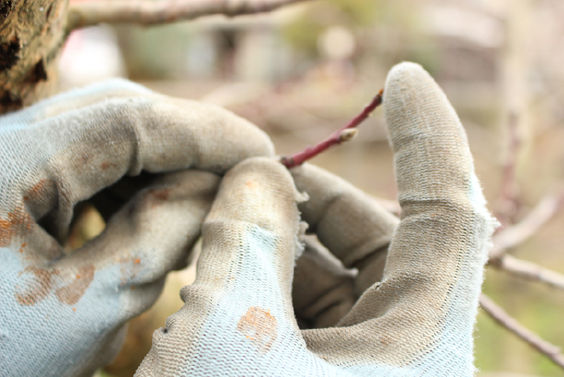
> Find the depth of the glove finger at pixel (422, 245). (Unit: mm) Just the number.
161
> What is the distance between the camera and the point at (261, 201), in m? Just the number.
0.173
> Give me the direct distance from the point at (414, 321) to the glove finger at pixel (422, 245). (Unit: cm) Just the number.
2.2
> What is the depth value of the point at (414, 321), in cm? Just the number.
15.2
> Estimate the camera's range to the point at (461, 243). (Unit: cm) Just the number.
15.8
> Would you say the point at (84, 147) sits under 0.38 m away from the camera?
Yes
